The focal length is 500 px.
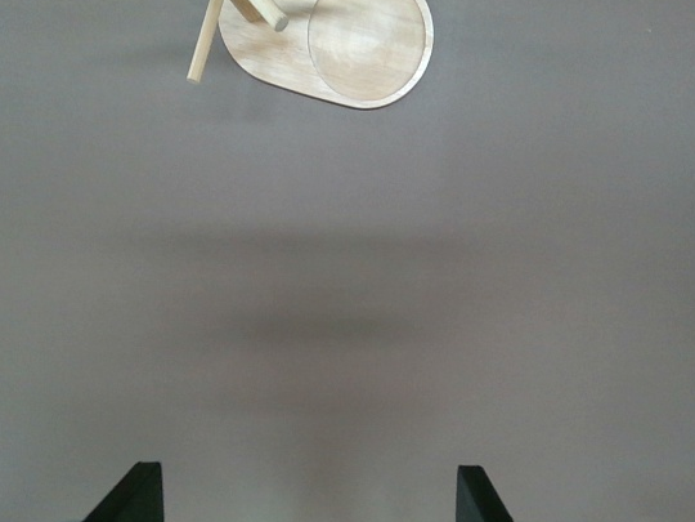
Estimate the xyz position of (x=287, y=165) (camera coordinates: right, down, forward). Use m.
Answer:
(-0.065, -0.103, 0.546)

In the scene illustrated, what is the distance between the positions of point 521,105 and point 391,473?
481 mm

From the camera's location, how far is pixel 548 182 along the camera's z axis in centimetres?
55.8

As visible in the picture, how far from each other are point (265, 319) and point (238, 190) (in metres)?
0.153

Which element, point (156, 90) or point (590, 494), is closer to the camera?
point (156, 90)

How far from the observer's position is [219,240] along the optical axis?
56.4cm

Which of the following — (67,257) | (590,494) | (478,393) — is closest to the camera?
(67,257)

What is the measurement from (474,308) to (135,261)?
398 millimetres

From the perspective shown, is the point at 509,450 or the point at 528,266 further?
the point at 509,450

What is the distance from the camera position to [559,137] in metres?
0.545

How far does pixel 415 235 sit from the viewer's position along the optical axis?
56.9 centimetres

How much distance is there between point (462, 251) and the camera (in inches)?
22.67

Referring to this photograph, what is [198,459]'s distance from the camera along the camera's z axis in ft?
2.101

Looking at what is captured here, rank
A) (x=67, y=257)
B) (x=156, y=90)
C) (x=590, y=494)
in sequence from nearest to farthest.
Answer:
(x=156, y=90)
(x=67, y=257)
(x=590, y=494)

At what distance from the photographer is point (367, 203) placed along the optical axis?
55.9 cm

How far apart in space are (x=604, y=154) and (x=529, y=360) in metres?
0.254

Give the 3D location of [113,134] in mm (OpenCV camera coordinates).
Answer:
(-248, -134, 532)

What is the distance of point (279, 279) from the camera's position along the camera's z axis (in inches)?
22.77

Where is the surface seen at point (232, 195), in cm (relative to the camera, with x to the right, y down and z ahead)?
(-12.7, -7.2, 55.2)

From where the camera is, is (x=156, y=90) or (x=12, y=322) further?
(x=12, y=322)

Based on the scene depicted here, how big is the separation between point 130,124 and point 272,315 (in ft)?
0.846

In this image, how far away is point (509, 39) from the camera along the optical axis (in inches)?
20.42

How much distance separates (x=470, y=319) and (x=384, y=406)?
0.511 ft
